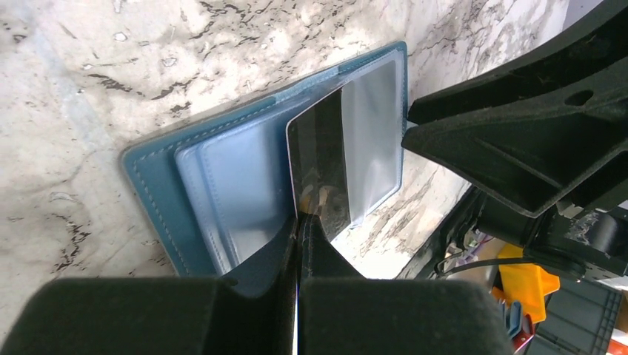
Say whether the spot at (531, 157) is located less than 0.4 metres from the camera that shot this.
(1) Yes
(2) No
(1)
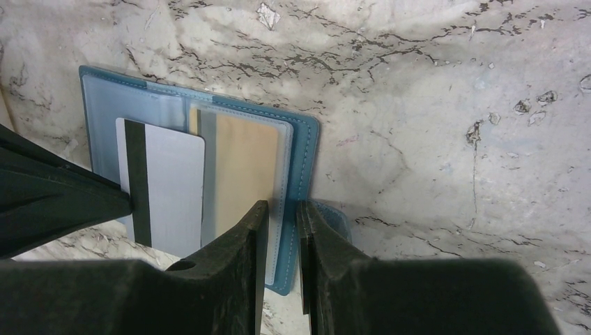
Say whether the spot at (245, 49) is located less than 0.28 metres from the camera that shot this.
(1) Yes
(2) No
(1)
